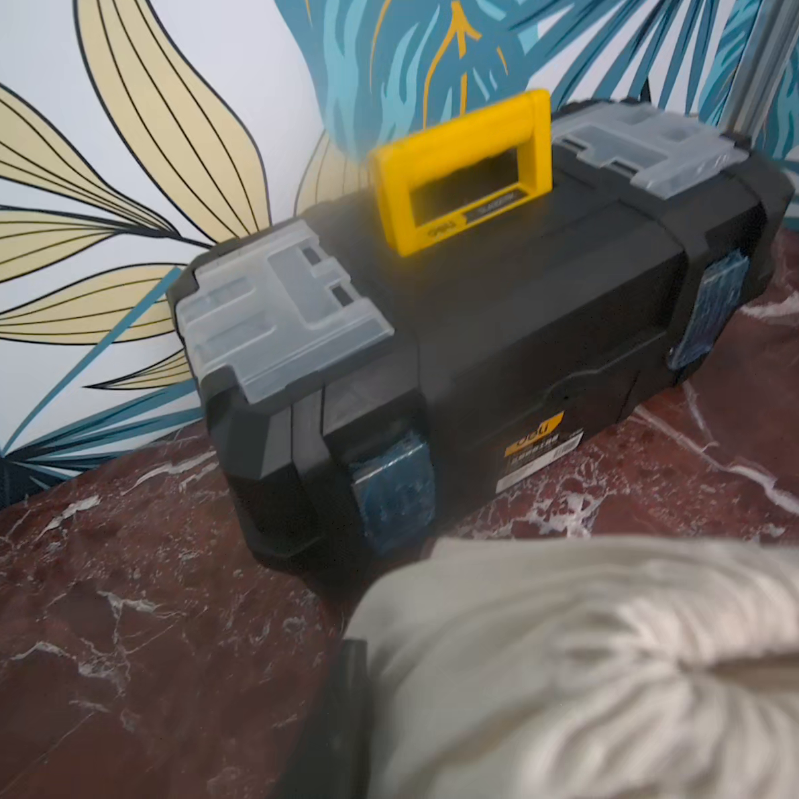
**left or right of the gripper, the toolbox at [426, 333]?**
Right

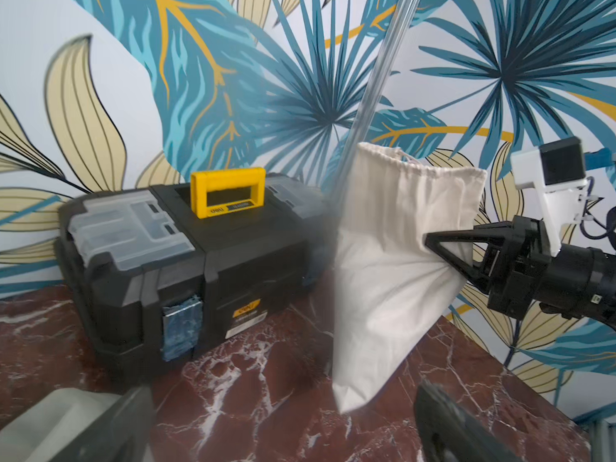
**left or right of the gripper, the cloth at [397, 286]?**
Right

